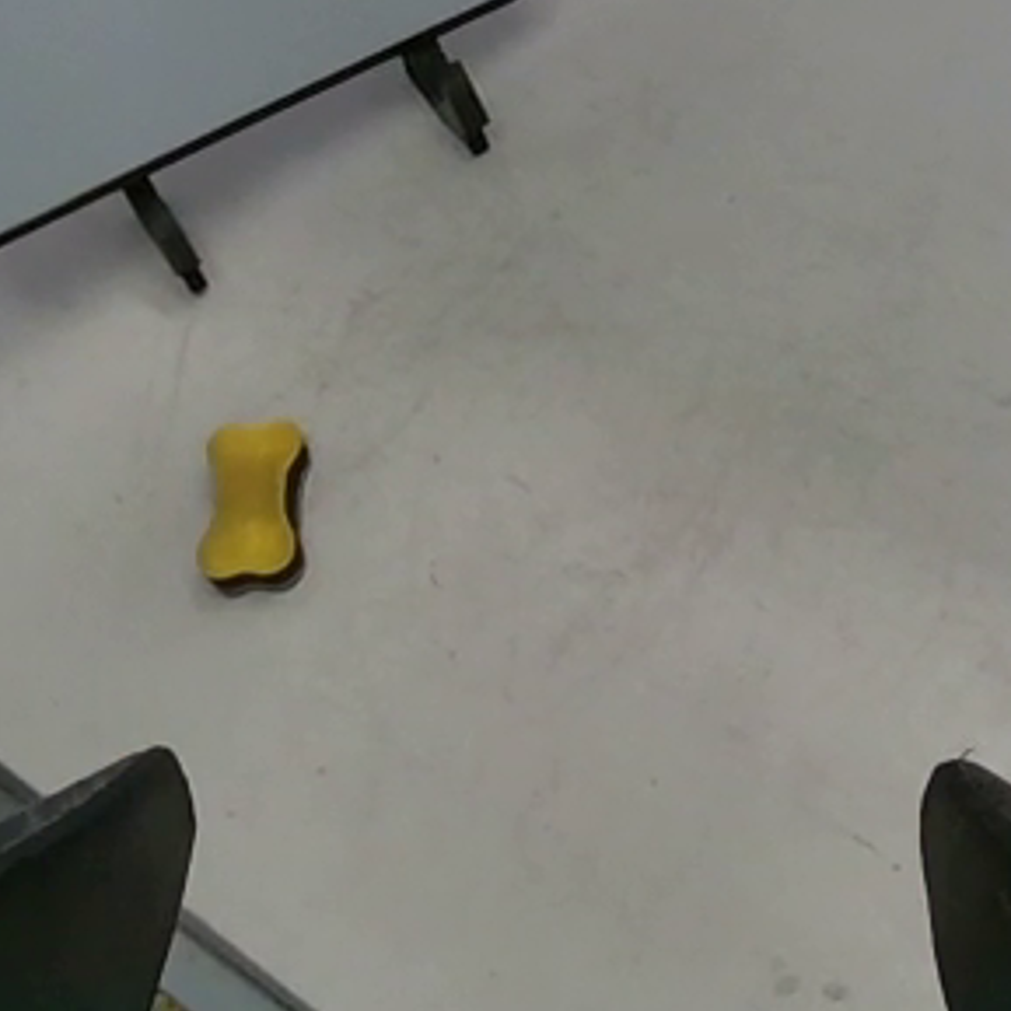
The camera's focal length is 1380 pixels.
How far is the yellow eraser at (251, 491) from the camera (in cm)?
57.7
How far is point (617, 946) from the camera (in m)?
0.475
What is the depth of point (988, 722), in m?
0.491
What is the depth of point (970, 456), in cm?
53.8
